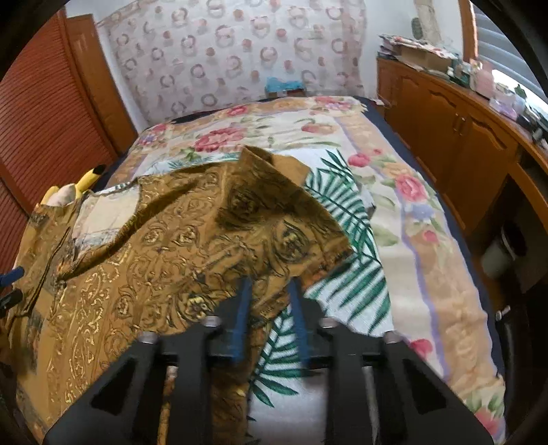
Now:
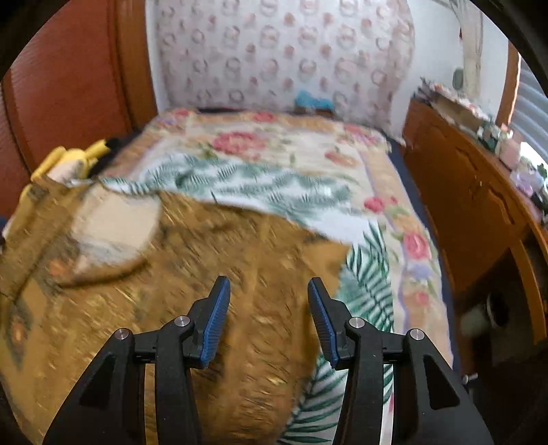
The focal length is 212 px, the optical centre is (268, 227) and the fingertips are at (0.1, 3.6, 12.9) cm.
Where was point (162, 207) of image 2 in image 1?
[141, 190]
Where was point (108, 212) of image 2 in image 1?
[98, 211]
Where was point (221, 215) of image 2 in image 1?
[188, 178]
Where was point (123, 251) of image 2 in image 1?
[112, 233]
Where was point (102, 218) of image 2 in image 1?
[95, 217]
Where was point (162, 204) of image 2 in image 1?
[141, 188]
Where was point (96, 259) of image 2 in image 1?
[90, 246]
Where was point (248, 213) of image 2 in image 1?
[208, 168]
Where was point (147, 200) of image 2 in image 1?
[129, 190]
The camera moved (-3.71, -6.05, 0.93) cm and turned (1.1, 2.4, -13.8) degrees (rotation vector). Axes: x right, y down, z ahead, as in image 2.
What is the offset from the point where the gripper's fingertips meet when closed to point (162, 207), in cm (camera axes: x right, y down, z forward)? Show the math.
Same point in image 1: (141, 190)
Lens distortion: too large to triangulate
Depth by eye ≈ 22.3 cm
Right of the camera ≈ -12.3 cm
Down from the camera ≈ -2.3 cm
From the fingertips = (right, down, depth) - fingertips = (-12.3, -2.3, 22.3) - (0.1, 3.6, 12.9) = (-12.4, -5.9, 9.4) cm
Would closing now pinch that exact spot? no
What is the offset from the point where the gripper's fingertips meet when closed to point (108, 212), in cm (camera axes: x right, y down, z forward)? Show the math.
Same point in image 1: (98, 211)
Lens distortion: too large to triangulate
Depth by eye ≈ 22.3 cm
Right of the camera ≈ -21.4 cm
Down from the camera ≈ -1.9 cm
From the fingertips = (right, down, depth) - fingertips = (-21.4, -1.9, 22.3) - (0.1, 3.6, 12.9) = (-21.5, -5.5, 9.4) cm
Would closing now pinch that exact spot? no
